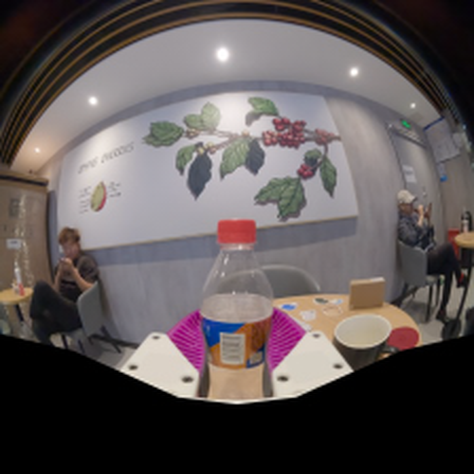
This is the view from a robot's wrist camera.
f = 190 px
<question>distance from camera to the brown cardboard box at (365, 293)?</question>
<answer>The distance between the camera and the brown cardboard box at (365, 293) comes out to 380 mm.</answer>
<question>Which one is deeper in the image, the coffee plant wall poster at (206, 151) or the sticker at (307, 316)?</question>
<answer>From the camera's viewpoint, the farther of the sticker at (307, 316) and the coffee plant wall poster at (206, 151) is the coffee plant wall poster.</answer>
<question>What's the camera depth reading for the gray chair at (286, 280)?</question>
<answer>Measured from the camera, the gray chair at (286, 280) is 1128 mm away.</answer>
